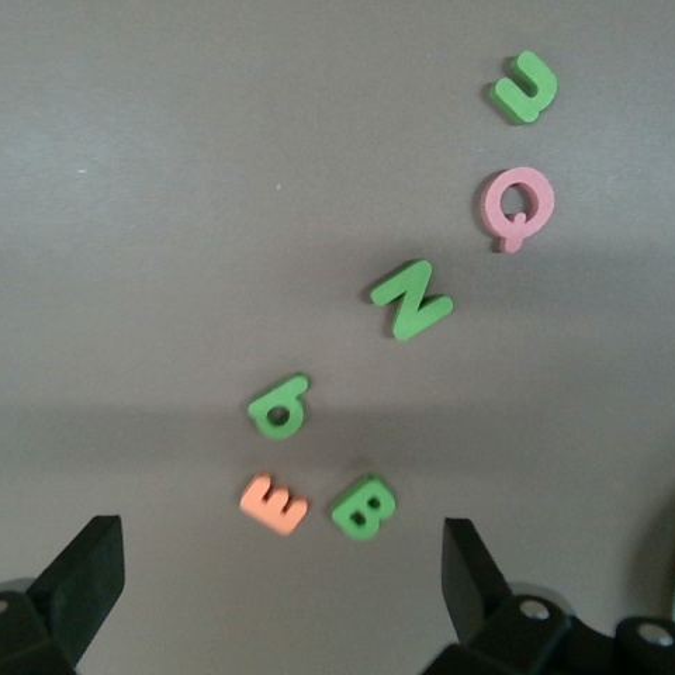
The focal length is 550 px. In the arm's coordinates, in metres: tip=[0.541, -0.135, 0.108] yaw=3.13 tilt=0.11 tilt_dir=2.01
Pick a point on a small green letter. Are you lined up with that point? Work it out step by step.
Small green letter: pixel (276, 414)
Going straight down, the gripper lands at: (285, 427)
Error right in the image ~ -0.005 m
Error up in the image ~ 0.006 m
Image right, in the arm's axes = (cos(yaw), sin(yaw)) = (cos(3.13), sin(3.13)) = (-1.000, 0.012)
Image up, in the arm's axes = (-sin(yaw), cos(yaw)) = (-0.012, -1.000)
Move = error right * image right + error up * image up = -0.005 * (-1.000, 0.012) + 0.006 * (-0.012, -1.000) = (0.005, -0.006) m
Target = tip + move = (0.541, -0.135) + (0.005, -0.006) = (0.546, -0.141) m
Length of the move = sqrt(0.005**2 + (-0.006)**2) = 0.008 m
Lined up (within 0.02 m)? 0.008 < 0.02, so yes
